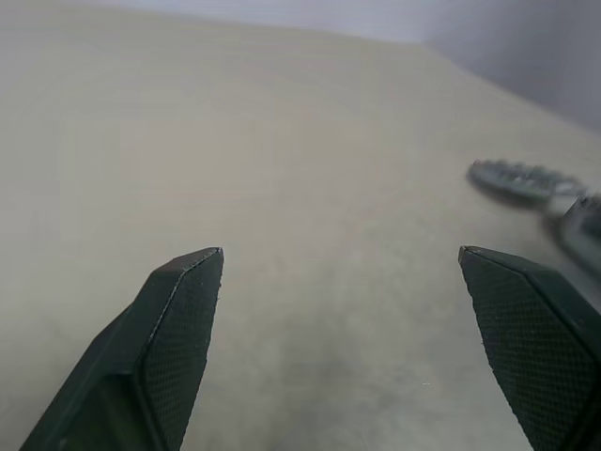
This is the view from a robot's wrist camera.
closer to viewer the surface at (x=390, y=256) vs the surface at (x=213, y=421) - the surface at (x=213, y=421)
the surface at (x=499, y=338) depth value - 83 millimetres
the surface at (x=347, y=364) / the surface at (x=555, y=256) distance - 181 millimetres
